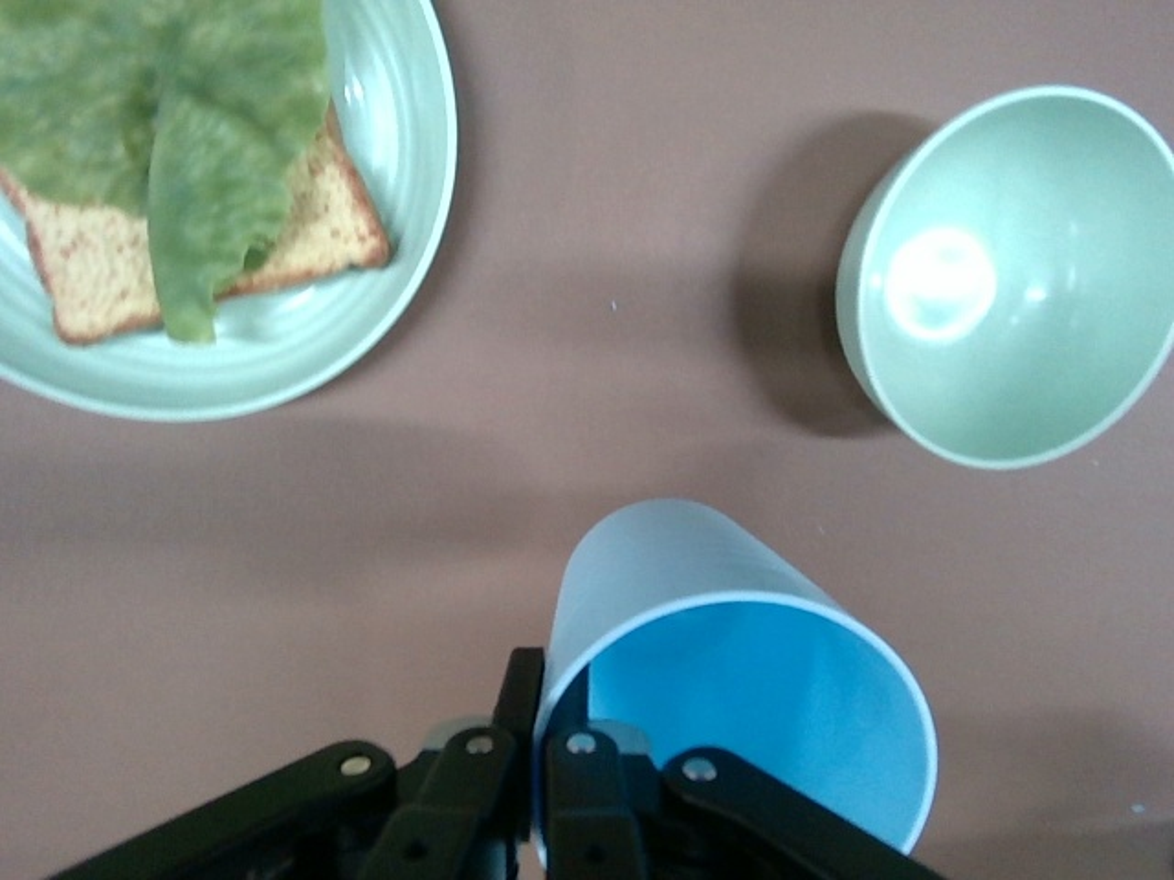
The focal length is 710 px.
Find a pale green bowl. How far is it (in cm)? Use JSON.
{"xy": [1004, 285], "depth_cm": 30.2}
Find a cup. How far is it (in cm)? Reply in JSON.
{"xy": [710, 646], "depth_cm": 21.1}
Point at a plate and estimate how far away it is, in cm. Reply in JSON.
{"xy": [287, 340], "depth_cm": 26.7}
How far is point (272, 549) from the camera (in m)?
0.29
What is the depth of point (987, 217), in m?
0.29
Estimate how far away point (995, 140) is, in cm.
27.1
